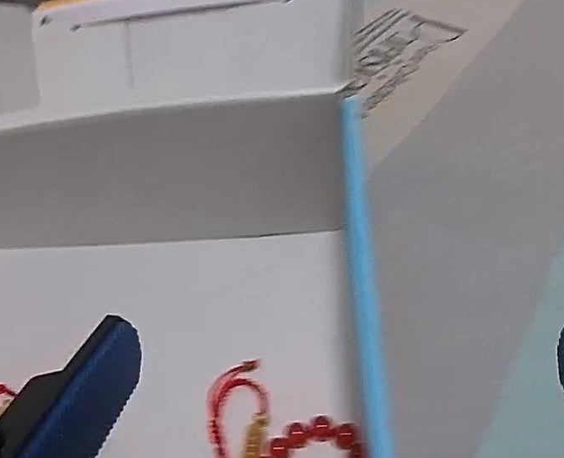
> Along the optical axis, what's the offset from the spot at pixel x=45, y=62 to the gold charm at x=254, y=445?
approx. -237 millimeters
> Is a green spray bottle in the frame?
nope
